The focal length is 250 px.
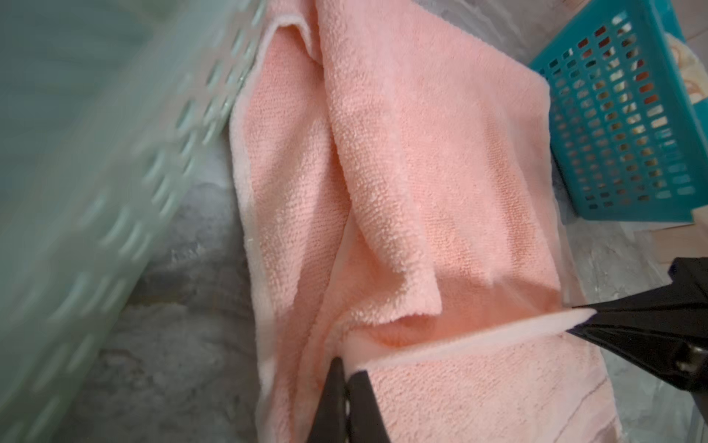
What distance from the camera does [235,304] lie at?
109 mm

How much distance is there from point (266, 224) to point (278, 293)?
0.097 ft

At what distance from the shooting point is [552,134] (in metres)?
0.299

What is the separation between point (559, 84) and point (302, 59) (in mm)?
307

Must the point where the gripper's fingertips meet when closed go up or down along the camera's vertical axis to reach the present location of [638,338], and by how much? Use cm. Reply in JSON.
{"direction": "down", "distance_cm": 2.9}

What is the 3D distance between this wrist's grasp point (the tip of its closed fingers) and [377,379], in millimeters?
36

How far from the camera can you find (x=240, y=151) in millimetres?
116

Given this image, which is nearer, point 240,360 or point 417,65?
point 240,360

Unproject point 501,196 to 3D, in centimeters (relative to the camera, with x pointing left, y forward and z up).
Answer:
(-11.9, 19.0, 2.2)

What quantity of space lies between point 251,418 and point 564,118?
391 millimetres

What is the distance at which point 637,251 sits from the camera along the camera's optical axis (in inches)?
16.23

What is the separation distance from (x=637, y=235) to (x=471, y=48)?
0.483 metres

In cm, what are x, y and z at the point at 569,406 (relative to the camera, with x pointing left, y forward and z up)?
(-18.4, 20.3, -13.7)

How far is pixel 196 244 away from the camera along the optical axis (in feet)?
0.347

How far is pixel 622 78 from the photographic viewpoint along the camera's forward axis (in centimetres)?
23.3

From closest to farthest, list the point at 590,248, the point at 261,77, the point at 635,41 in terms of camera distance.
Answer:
the point at 261,77 → the point at 635,41 → the point at 590,248

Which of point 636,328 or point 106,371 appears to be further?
point 636,328

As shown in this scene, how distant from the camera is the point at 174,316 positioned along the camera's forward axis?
0.321 ft

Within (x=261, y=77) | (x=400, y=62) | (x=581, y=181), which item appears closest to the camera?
(x=261, y=77)

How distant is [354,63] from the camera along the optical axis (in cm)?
12.3

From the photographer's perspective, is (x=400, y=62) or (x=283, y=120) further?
(x=400, y=62)

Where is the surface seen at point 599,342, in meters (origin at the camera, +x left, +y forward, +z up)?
(-0.203, 0.198, -0.085)

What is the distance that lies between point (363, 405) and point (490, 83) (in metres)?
0.251

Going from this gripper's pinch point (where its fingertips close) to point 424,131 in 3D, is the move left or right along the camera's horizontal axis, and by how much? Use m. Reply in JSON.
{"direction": "right", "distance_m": 0.053}

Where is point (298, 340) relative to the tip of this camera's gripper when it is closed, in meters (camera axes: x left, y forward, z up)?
(0.021, 0.017, 0.004)

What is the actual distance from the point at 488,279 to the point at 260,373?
149 millimetres

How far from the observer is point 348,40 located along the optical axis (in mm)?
124
